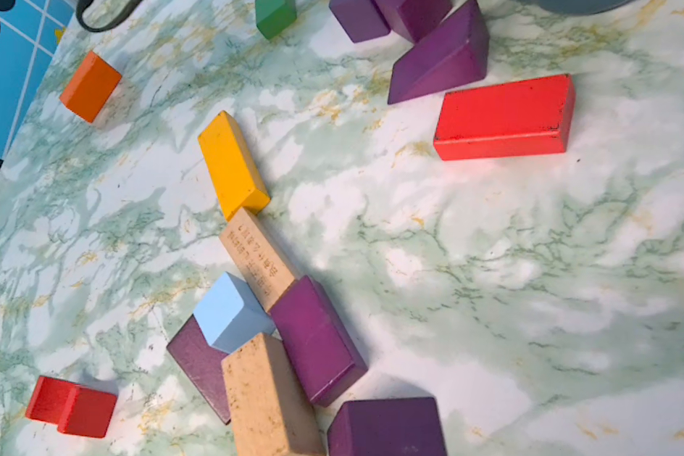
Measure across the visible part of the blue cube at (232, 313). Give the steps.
Physical size ≈ 3.2 cm
Opposite edges: (204, 333), (255, 298)
Apparent size = √((255 - 204)² + (333 - 298)²) = 62 px
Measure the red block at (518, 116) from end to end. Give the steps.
Physical size ≈ 5.9 cm
Opposite edges: (438, 122), (572, 113)
Apparent size = √((572 - 438)² + (122 - 113)²) = 134 px
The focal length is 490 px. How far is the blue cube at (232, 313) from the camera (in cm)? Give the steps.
Distance from the camera = focal length · physical size / apparent size = 490 · 3.2 / 62 = 25.3 cm
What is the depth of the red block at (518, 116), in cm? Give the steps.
Distance from the camera = focal length · physical size / apparent size = 490 · 5.9 / 134 = 21.6 cm
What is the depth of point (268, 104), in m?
0.35
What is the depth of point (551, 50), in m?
0.24
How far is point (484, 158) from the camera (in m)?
0.24
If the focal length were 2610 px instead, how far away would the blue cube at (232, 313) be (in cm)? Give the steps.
Distance from the camera = focal length · physical size / apparent size = 2610 · 3.2 / 62 = 134.7 cm
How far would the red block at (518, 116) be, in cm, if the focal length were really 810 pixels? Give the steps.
Distance from the camera = focal length · physical size / apparent size = 810 · 5.9 / 134 = 35.7 cm
